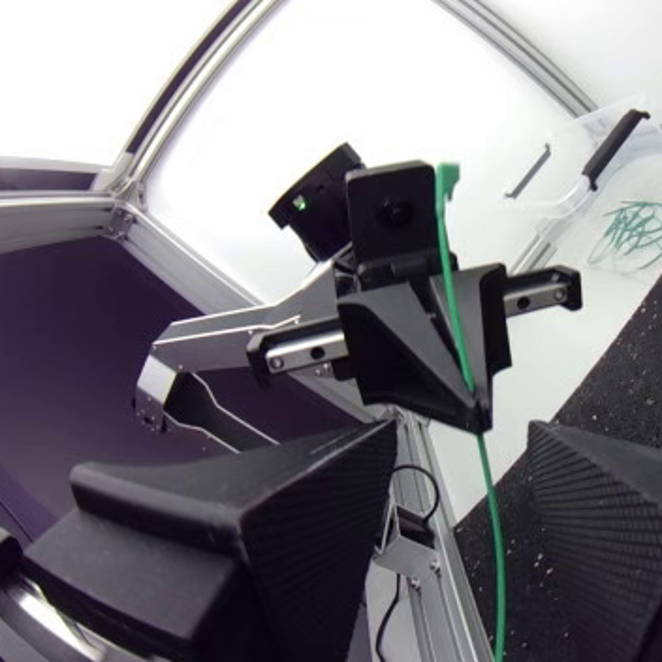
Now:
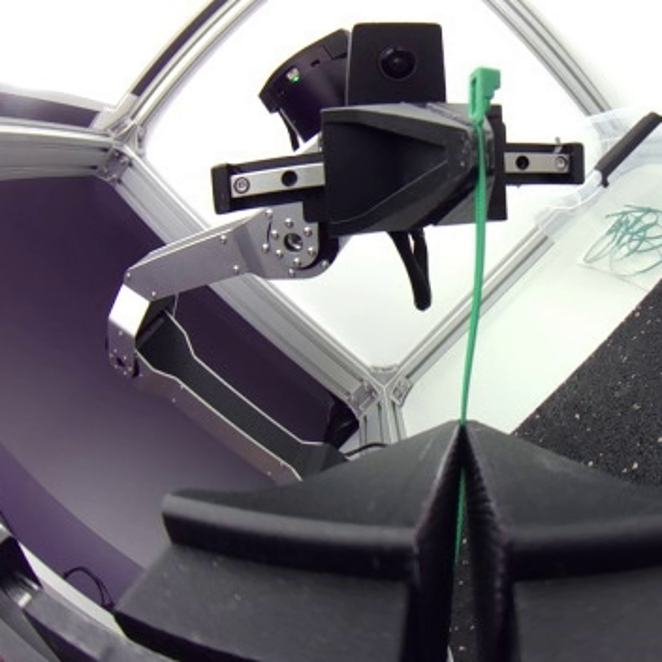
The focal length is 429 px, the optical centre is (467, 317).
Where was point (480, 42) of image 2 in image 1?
[458, 61]
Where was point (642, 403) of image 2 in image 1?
[655, 397]
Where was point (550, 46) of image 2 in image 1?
[527, 53]
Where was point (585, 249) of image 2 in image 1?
[587, 251]
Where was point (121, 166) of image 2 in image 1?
[126, 223]
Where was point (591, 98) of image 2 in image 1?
[575, 99]
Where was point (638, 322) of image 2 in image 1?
[645, 318]
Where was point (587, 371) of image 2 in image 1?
[600, 372]
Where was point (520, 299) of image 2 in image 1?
hidden
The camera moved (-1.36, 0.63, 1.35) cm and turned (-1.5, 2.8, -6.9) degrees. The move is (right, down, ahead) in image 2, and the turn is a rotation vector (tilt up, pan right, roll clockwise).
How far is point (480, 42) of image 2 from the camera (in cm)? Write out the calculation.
Match in image 1: (458, 61)
Lens distortion: too large to triangulate
Depth ≈ 70.2 cm
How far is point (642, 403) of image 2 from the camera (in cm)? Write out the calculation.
Match in image 1: (655, 397)
Lens distortion: too large to triangulate
Depth ≈ 38.0 cm
